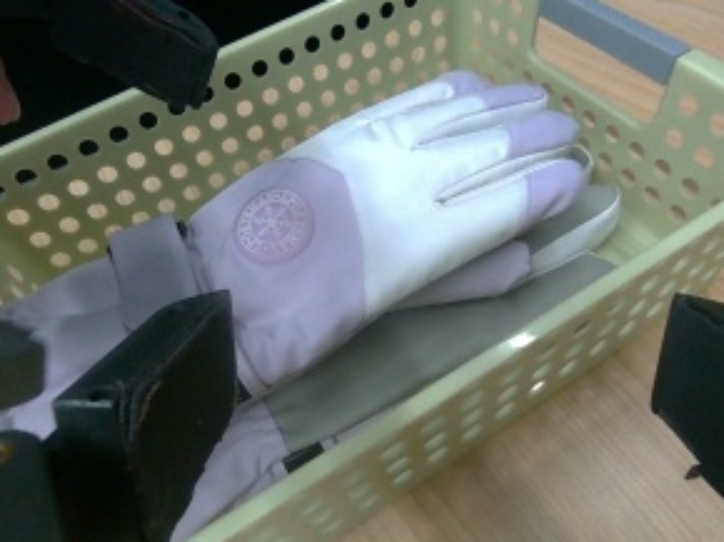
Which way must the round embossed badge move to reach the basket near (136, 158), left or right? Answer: left
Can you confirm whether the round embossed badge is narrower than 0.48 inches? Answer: no
